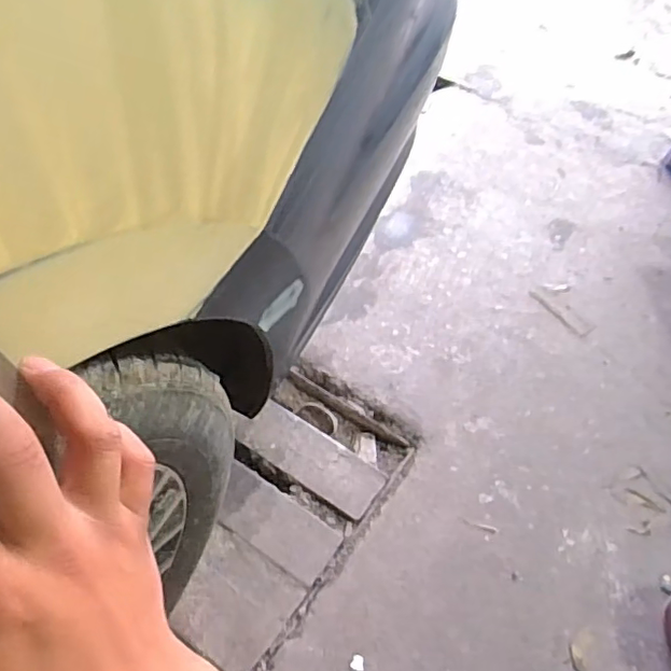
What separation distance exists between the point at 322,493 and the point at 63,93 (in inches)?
31.62

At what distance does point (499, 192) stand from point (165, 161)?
4.413ft

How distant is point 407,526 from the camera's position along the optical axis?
94.5 centimetres

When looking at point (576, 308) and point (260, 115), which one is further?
point (576, 308)

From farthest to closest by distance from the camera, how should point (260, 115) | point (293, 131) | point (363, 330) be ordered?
point (363, 330) > point (293, 131) > point (260, 115)

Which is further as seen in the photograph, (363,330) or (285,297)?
(363,330)

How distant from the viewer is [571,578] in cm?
92.9

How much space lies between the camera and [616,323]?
4.227 feet

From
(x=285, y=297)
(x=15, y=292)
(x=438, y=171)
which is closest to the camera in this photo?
(x=15, y=292)

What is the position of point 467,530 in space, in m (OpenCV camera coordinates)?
(0.201, 0.308, 0.949)

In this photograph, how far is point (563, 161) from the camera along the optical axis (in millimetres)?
1687

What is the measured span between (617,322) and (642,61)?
1.603 metres

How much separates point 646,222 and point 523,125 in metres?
0.450

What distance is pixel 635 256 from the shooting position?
4.762ft

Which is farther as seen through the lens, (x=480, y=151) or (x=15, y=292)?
(x=480, y=151)

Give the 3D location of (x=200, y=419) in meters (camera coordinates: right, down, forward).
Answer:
(-0.124, 0.078, 0.533)

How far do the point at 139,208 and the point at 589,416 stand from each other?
1.022 metres

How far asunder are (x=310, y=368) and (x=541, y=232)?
26.25 inches

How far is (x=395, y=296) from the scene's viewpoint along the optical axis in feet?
4.150

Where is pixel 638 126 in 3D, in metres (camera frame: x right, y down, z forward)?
(0.805, -0.555, 1.798)

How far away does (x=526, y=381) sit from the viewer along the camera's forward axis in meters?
1.161

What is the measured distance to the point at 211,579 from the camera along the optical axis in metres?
0.838

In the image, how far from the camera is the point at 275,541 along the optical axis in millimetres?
890
